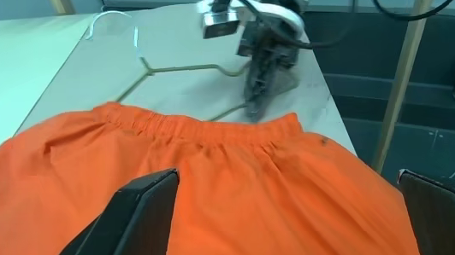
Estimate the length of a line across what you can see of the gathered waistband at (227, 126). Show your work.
Real size ≈ 20.8 cm
Endpoints: (97, 118), (302, 131)
Size in pixels = √((302 - 97)² + (131 - 118)²) = 205 px
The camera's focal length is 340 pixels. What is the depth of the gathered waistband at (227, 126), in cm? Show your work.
Depth = focal length · real size / size in pixels = 340 · 20.8 / 205 = 34.5 cm
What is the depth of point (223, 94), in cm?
44.1
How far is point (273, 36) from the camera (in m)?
0.377
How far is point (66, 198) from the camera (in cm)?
28.9
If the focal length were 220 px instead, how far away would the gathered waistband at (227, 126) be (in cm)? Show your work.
Depth = focal length · real size / size in pixels = 220 · 20.8 / 205 = 22.3 cm
